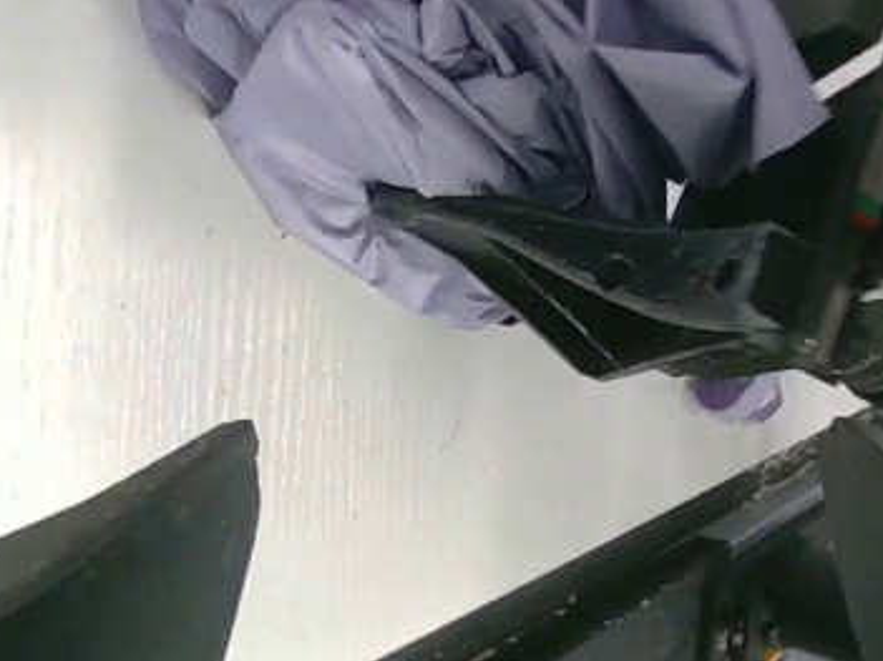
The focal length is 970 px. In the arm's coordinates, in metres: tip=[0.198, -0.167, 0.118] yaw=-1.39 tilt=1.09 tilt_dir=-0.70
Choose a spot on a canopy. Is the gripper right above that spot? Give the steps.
Canopy: at (471, 43)
Spot straight below the gripper: (113, 317)
Error right in the image ≈ 0.056 m
Error up in the image ≈ 0.056 m
Image right, in the arm's axes = (cos(yaw), sin(yaw)) = (cos(-1.39), sin(-1.39)) = (0.180, -0.984)
Image up, in the arm's axes = (-sin(yaw), cos(yaw)) = (0.984, 0.180)
Move = error right · image right + error up · image up = 0.056 · (0.180, -0.984) + 0.056 · (0.984, 0.180) = (0.065, -0.045) m
Goal = tip + move = (0.198, -0.167) + (0.065, -0.045) = (0.263, -0.212) m
Length of the move = √(0.065² + (-0.045)²) = 0.079 m
Lined up (within 0.02 m)? 0.079 ≥ 0.02, so no
